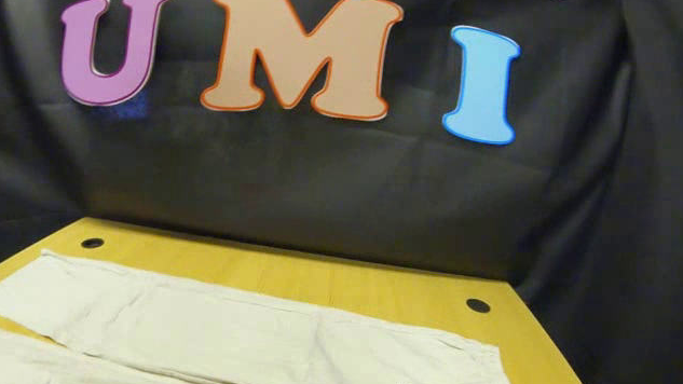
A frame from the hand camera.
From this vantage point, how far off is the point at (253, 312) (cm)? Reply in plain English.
The point at (253, 312) sits 46.3 centimeters from the camera.
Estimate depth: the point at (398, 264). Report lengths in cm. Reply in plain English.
Relative to the camera, the point at (398, 264) sits at a depth of 71.9 centimeters.
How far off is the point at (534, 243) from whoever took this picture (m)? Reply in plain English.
The distance from the camera to the point at (534, 243) is 0.717 meters.
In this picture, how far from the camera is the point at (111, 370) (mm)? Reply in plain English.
Relative to the camera, the point at (111, 370) sits at a depth of 276 millimeters.
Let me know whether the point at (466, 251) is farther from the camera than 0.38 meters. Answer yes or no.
Yes.
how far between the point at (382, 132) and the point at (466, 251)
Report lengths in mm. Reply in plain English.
In the real scene, the point at (382, 132) and the point at (466, 251) are separated by 344 millimeters, point to point.
